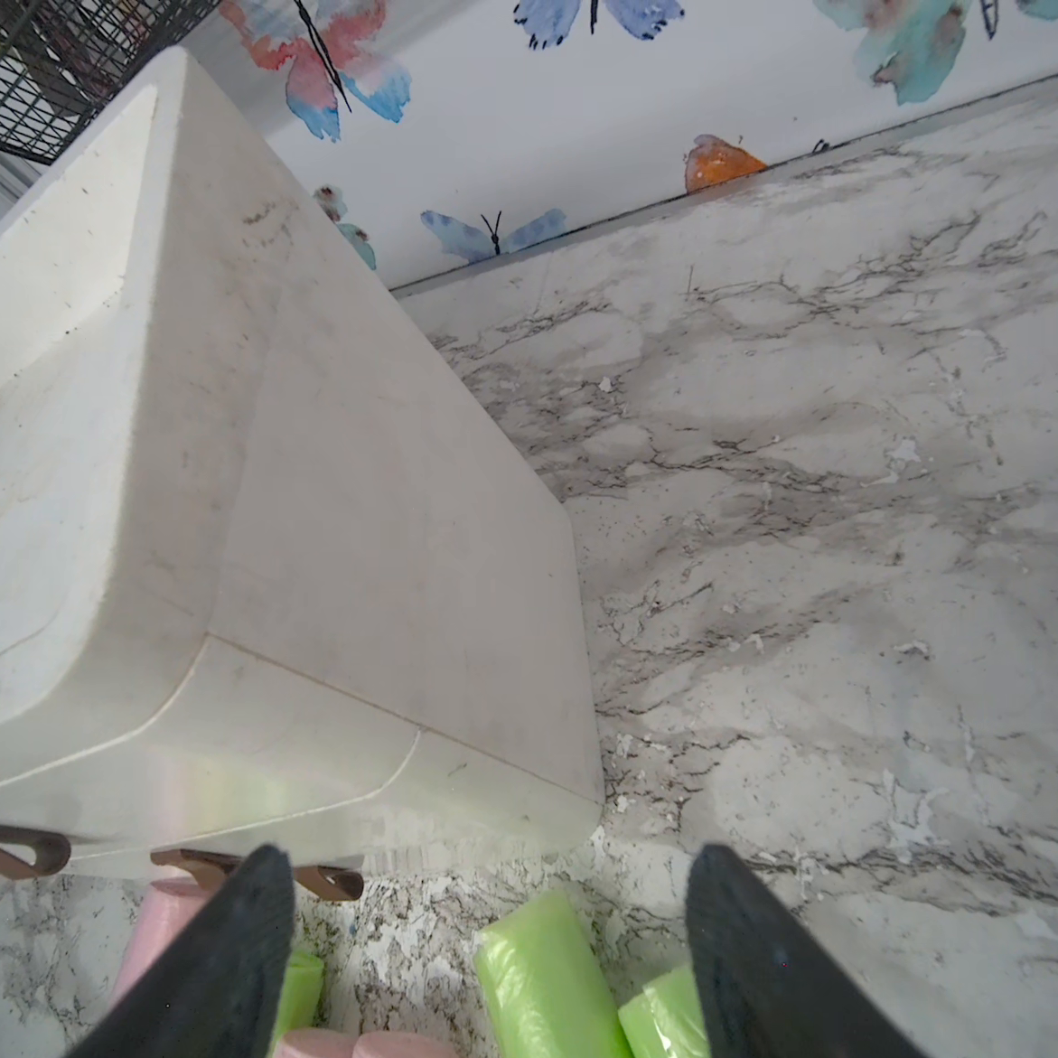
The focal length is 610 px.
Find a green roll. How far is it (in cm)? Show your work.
Location: (548, 996)
Endpoints: (491, 1023), (607, 983)
Size in the image = √((607 − 491)² + (1023 − 983)²) = 123 px
True size ≈ 4.8 cm
Depth = focal length × true size ÷ size in the image = 610 × 4.8 ÷ 123 = 23.8 cm
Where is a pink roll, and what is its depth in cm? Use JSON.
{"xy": [174, 901], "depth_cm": 36.7}
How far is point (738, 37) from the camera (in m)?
0.386
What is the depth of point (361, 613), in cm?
17.4
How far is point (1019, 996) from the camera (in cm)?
20.0
